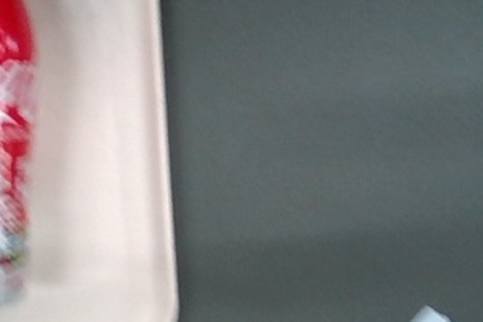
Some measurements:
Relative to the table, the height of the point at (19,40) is 35 mm.
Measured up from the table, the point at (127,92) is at 0 mm.
